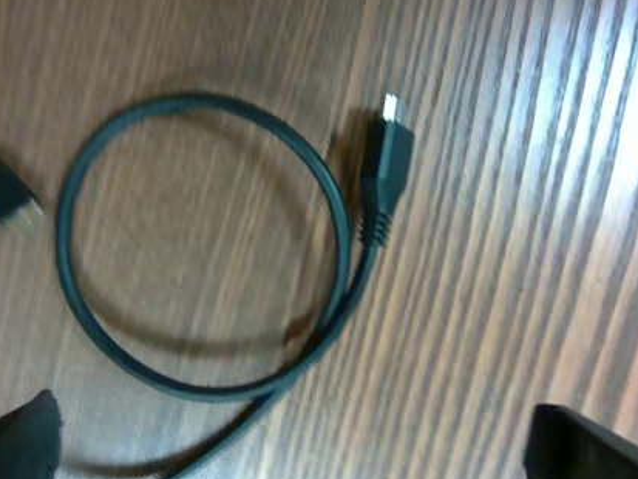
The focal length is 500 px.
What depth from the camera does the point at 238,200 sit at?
0.184 meters

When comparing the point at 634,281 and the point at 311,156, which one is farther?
the point at 634,281

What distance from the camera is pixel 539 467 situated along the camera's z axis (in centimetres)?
9.6

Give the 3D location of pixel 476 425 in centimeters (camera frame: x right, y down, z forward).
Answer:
(6.3, 7.4, 20.1)

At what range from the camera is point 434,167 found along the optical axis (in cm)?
18.9

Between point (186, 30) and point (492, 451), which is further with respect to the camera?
point (492, 451)

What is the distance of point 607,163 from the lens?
19.6 cm

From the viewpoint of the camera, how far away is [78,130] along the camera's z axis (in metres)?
0.176

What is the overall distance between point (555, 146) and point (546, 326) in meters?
0.070

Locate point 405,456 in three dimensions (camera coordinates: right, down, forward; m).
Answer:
(0.034, 0.087, 0.199)

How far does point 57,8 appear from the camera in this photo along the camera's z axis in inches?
6.74

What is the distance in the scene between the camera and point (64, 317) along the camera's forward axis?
181mm

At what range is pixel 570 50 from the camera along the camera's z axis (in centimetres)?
19.0

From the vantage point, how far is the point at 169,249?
183 millimetres

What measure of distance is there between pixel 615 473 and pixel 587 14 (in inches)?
6.86

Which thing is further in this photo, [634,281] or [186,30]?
[634,281]

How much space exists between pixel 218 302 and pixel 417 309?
0.076 m

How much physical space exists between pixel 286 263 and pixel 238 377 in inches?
1.88

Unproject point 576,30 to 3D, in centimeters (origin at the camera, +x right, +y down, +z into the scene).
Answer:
(9.6, -7.8, 18.9)

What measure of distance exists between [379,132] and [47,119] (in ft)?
0.385

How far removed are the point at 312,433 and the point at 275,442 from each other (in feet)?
0.049
